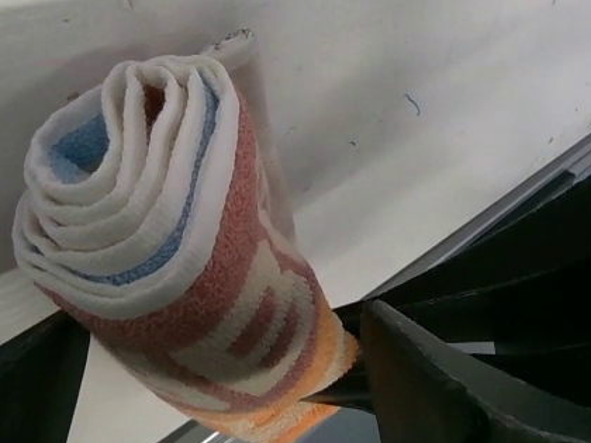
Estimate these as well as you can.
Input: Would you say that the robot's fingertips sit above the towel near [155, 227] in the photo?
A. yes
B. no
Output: B
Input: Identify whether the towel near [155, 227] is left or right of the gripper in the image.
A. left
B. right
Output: A
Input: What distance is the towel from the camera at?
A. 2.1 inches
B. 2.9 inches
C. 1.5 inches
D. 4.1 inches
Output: D
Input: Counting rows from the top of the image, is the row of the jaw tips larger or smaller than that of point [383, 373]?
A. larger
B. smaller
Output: B
